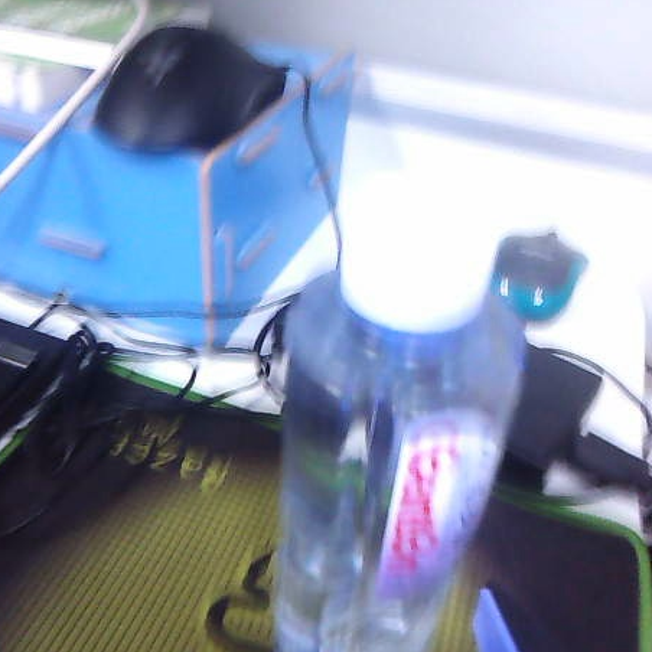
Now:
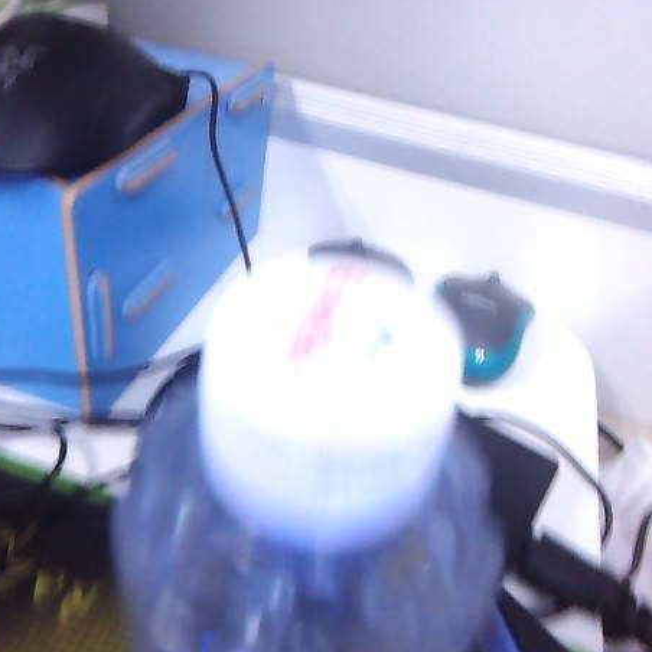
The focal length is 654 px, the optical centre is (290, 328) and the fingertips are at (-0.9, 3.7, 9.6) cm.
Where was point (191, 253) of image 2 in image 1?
[287, 215]
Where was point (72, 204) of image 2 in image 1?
[208, 171]
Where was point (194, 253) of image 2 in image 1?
[289, 215]
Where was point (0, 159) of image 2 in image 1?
[151, 139]
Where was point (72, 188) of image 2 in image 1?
[208, 158]
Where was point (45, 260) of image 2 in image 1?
[182, 218]
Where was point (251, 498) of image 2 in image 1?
[374, 313]
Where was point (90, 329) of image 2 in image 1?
[214, 273]
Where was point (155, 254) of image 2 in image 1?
[260, 215]
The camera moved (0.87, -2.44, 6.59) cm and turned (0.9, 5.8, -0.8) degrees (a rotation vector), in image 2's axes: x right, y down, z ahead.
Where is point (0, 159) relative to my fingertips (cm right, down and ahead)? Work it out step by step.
In image 1: (151, 139)
Lens distortion: small
With the camera's turn undone = (151, 139) rotated by (-0.9, -5.8, 0.8) degrees = (84, 143)
Disparity in x = 84 − 0 = 84 px
Pixels from centre = 84 − 290 = -206 px
Depth = (focal length × move right − pixels from centre × move ahead) ÷ disparity = (654 × 0.87 − (-206) × 6.59) ÷ 84 = (568.98 − (-1357.54)) ÷ 84 = 1926.52 ÷ 84 = 22.9 cm
Right of the camera = (x − centre x) × depth ÷ focal length = (0 − 290) × 22.9 ÷ 654 = -10.2 cm
Down from the camera = (y − centre y) × depth ÷ focal length = (159 − 328) × 22.9 ÷ 654 = -5.9 cm
From the fingertips = (right, down, depth) − fingertips = (-10.2, -5.9, 22.9) − (-0.9, 3.7, 9.6) = (-9.3, -9.6, 13.3) cm
If I closed now, would that point be between the fingertips? no
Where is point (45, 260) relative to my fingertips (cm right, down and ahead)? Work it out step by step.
In image 1: (182, 218)
Lens distortion: small
With the camera's turn undone = (182, 218) rotated by (-0.9, -5.8, 0.8) degrees = (114, 224)
Disparity in x = 114 − 45 = 69 px
Pixels from centre = 114 − 290 = -176 px
Depth = (focal length × move right − pixels from centre × move ahead) ÷ disparity = (654 × 0.87 − (-176) × 6.59) ÷ 69 = (568.98 − (-1159.84)) ÷ 69 = 1728.82 ÷ 69 = 25.1 cm
Right of the camera = (x − centre x) × depth ÷ focal length = (45 − 290) × 25.1 ÷ 654 = -9.4 cm
Down from the camera = (y − centre y) × depth ÷ focal length = (260 − 328) × 25.1 ÷ 654 = -2.6 cm
From the fingertips = (right, down, depth) − fingertips = (-9.4, -2.6, 25.1) − (-0.9, 3.7, 9.6) = (-8.5, -6.3, 15.5) cm
If I closed now, would that point be between the fingertips? no
